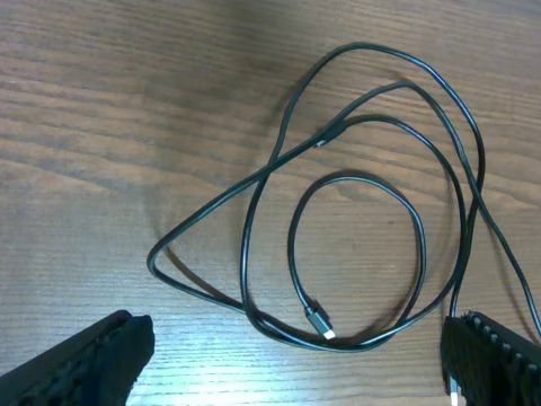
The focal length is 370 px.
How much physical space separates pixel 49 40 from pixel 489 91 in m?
0.36

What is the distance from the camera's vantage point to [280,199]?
28.1 centimetres

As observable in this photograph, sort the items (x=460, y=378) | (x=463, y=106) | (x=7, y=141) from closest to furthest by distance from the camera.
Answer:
(x=460, y=378) → (x=7, y=141) → (x=463, y=106)

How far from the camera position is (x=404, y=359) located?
0.29 metres

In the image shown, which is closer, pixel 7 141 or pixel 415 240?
pixel 7 141

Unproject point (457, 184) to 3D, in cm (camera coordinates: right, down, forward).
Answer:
(16.6, -1.7, 31.3)

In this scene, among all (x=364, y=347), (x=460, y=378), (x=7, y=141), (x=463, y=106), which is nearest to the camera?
(x=460, y=378)

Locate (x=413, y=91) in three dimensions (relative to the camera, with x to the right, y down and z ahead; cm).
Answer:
(12.5, -9.7, 31.1)

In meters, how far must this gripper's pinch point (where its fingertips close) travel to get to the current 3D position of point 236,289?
0.18

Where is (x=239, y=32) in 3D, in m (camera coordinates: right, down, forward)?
(-0.023, -0.131, 0.282)

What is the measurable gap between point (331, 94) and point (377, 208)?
10.0cm

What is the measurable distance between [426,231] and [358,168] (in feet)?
0.27

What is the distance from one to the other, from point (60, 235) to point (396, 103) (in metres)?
0.27

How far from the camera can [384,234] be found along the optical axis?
298 millimetres

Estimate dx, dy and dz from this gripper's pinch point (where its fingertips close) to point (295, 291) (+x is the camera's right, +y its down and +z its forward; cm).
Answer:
(1.3, 3.4, 18.5)

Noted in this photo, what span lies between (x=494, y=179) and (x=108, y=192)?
12.78 inches

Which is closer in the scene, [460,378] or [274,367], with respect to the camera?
[460,378]

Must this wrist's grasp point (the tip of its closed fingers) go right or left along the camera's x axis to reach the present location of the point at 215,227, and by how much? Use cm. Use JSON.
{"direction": "left", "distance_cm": 4.6}

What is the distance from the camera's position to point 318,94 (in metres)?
0.29

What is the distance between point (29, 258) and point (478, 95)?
0.38 metres

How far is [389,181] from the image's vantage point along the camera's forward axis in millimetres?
301

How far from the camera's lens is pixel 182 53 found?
272 millimetres

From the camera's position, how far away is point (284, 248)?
0.28 metres

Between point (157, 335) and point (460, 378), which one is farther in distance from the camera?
point (157, 335)

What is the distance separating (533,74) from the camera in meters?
0.34

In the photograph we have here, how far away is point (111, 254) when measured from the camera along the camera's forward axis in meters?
0.26

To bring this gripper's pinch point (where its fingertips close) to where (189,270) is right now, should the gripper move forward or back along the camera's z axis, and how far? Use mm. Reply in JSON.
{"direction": "forward", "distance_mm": 170}
